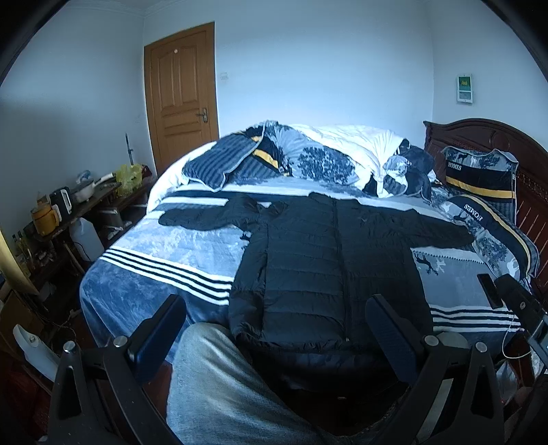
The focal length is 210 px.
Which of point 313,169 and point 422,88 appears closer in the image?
point 313,169

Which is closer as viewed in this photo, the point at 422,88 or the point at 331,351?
the point at 331,351

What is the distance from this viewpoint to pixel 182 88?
5.918 ft

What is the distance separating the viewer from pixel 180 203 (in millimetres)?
990

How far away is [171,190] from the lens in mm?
1160

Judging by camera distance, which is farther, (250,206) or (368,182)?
(368,182)

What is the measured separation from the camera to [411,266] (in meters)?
0.53

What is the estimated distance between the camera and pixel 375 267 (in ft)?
1.72

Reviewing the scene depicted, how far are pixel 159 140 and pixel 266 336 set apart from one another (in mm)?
2744

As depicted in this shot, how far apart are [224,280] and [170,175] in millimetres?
930

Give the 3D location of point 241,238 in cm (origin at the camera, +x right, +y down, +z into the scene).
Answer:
(-11.0, 0.9, 70.7)

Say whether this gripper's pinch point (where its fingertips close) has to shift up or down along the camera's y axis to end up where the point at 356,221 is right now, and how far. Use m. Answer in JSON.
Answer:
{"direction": "up", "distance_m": 0.085}

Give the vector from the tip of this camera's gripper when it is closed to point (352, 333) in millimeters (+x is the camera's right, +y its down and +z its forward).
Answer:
(157, 162, 237)

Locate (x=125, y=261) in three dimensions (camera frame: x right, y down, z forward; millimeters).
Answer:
(-519, 90, 594)

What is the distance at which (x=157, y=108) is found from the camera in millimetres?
1954

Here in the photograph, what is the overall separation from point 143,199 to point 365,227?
1.94 metres

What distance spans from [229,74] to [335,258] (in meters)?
2.19

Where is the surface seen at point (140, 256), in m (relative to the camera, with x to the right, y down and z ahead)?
(-0.461, 0.073, 0.619)

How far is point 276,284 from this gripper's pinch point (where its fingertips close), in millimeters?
382

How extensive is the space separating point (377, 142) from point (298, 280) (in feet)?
3.54

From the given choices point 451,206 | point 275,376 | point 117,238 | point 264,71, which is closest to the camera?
point 275,376

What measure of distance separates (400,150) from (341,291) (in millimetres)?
1084

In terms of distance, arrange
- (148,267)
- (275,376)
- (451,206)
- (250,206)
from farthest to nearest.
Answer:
(451,206)
(250,206)
(148,267)
(275,376)

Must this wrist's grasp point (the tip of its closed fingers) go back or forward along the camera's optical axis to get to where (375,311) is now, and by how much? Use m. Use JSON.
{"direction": "back", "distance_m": 0.032}

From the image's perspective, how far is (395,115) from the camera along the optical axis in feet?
5.54

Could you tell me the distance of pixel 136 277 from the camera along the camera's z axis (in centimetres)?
53.2

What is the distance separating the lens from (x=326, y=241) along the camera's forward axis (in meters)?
0.62
